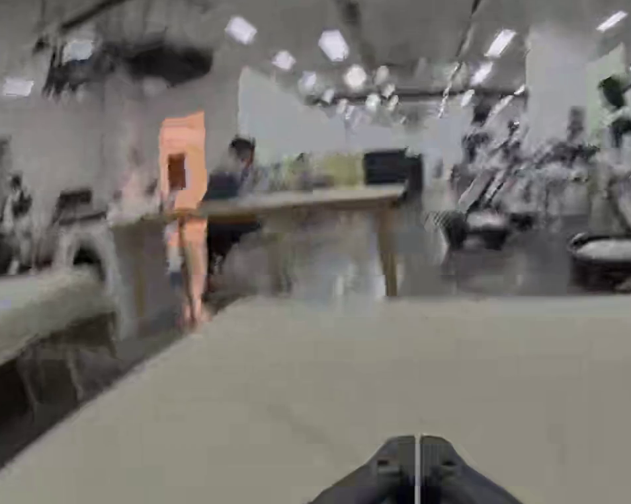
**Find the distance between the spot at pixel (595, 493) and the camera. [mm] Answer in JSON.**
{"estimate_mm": 294}

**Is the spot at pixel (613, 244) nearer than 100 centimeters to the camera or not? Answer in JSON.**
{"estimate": false}

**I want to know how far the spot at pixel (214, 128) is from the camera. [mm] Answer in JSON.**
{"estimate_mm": 6917}

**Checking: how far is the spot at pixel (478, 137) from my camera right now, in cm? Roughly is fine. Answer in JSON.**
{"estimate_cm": 336}

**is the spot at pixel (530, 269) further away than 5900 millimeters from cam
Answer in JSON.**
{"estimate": false}

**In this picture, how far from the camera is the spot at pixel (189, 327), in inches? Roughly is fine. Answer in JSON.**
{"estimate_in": 97}

